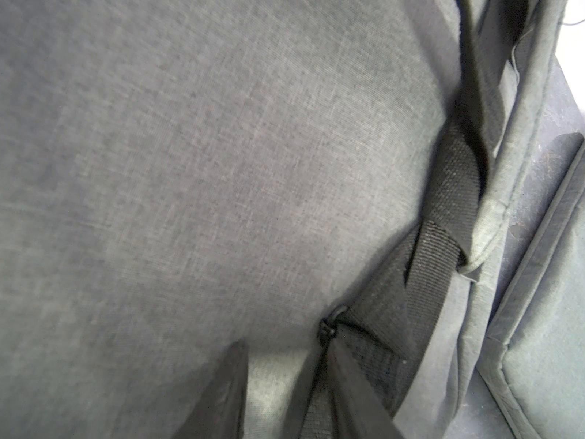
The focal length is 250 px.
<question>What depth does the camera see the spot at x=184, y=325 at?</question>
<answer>0.084 m</answer>
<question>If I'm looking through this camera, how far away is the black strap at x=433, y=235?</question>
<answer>0.123 m</answer>
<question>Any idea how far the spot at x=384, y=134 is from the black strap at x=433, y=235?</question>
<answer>0.052 m</answer>
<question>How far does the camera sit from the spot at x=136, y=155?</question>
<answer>0.069 m</answer>
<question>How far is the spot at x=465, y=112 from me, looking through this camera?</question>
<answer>0.126 m</answer>
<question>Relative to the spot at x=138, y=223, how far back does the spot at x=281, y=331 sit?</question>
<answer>0.029 m</answer>
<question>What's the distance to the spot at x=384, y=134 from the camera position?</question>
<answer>0.110 m</answer>
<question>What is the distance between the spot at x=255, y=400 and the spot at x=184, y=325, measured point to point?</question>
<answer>0.041 m</answer>
